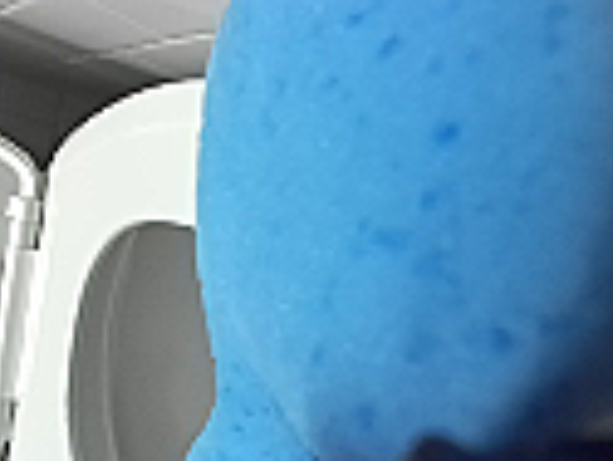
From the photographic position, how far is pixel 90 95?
2.238 ft

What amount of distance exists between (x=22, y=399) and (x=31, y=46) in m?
0.428

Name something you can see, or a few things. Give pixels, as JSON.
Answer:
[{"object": "seat ring", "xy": [105, 174]}, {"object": "sponge", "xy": [448, 208]}]

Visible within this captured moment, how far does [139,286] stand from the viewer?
1.230 ft

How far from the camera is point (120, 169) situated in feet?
0.977

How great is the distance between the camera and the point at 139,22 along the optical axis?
420mm

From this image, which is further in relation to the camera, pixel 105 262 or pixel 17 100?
pixel 17 100

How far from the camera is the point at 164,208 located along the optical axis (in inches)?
10.75

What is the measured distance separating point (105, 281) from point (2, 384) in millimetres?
130

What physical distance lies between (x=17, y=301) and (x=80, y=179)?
0.126m

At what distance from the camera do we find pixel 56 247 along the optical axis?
348 millimetres

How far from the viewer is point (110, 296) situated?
361 mm

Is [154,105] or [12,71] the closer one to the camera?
[154,105]

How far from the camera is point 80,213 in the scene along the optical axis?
32.9cm

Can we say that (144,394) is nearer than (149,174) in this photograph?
No

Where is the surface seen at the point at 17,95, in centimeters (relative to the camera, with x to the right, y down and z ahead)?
(-43.1, -20.1, 62.7)

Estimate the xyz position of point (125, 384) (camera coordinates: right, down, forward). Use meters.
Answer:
(-0.167, 0.142, 0.388)

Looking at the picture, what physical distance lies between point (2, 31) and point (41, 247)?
318mm
